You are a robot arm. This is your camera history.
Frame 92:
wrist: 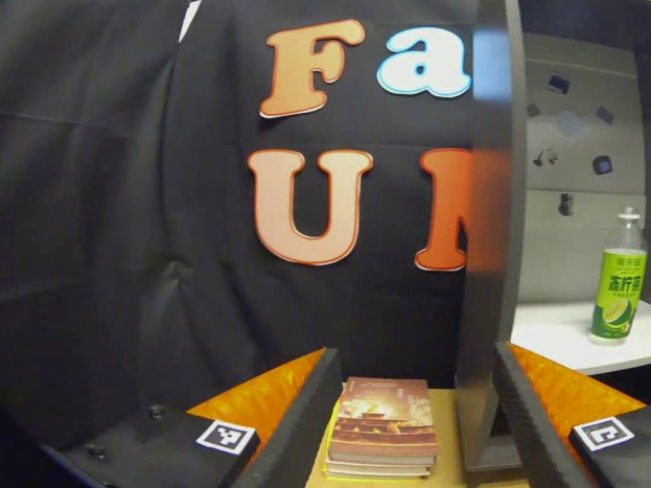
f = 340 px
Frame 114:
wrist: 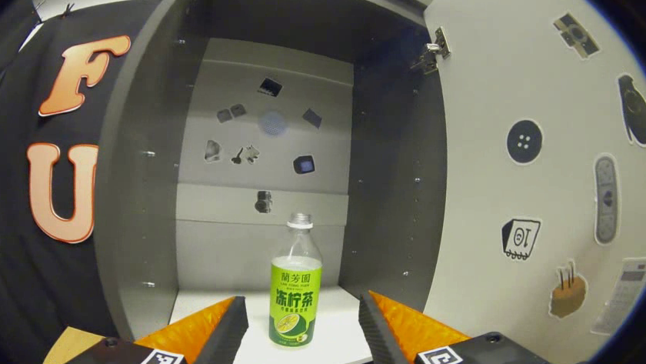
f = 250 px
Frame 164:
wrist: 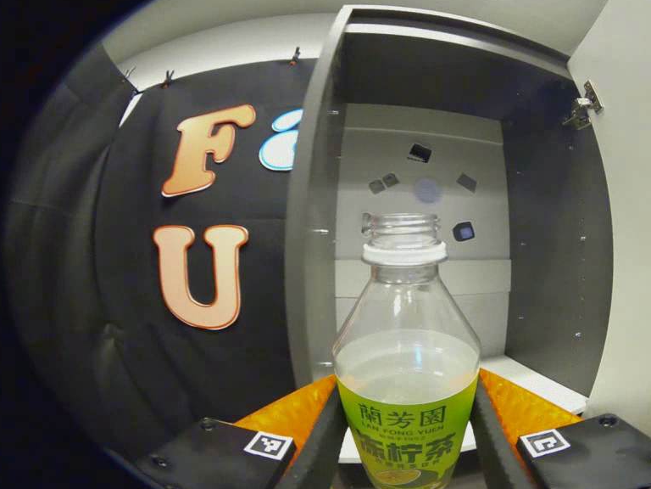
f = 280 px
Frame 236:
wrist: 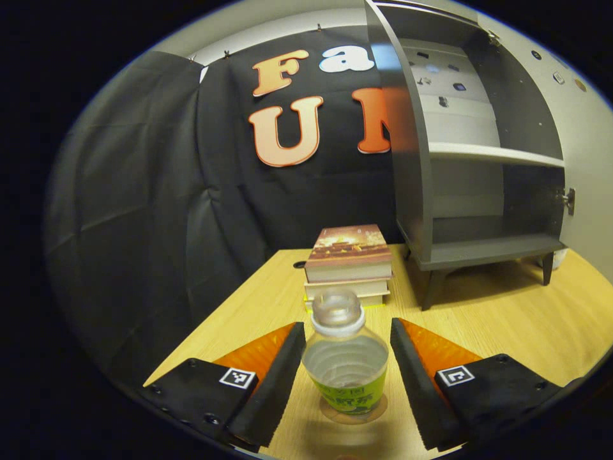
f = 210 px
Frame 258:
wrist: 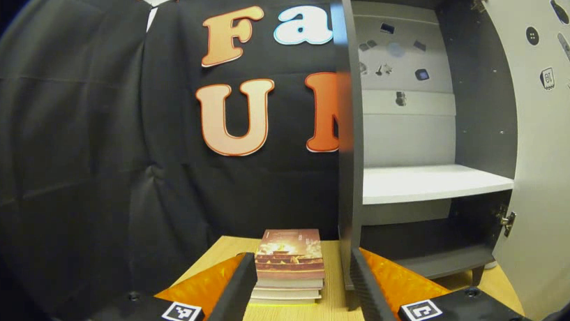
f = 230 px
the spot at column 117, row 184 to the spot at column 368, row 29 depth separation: 0.120 meters
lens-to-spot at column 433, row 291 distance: 0.072 meters
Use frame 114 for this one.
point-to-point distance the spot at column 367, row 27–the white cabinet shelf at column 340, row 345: 0.610 meters
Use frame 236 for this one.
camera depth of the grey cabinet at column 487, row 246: 0.274 meters
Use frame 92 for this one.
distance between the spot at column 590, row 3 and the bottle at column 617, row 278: 0.487 meters
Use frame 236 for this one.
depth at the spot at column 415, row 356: 0.078 meters
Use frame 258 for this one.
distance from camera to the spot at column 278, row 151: 0.775 meters
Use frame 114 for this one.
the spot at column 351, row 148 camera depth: 0.544 meters
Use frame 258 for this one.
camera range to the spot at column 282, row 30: 0.726 meters
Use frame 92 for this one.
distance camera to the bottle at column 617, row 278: 0.303 meters
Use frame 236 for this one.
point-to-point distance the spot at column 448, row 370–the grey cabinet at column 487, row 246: 0.360 meters
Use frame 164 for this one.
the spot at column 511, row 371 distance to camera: 0.363 meters
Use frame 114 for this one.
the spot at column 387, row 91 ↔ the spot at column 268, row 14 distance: 0.279 meters
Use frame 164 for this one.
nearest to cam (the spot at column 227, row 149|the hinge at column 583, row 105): The hinge at column 583, row 105
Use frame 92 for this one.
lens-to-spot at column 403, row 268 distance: 0.739 meters
